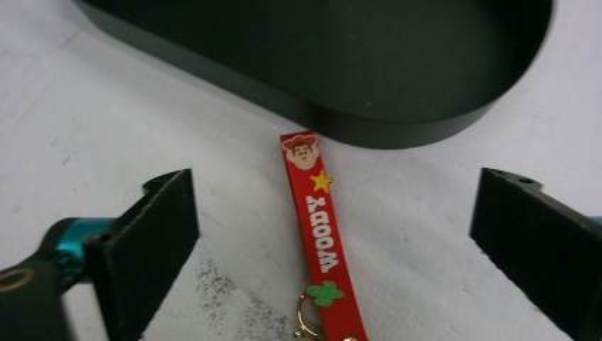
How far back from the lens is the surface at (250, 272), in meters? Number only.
0.143

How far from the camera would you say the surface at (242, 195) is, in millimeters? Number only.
155

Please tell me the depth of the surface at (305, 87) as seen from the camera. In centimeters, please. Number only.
17.1

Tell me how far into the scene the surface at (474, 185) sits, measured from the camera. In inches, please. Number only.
5.9

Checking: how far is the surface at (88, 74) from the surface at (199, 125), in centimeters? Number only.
8.0

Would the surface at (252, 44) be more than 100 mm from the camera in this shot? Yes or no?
yes

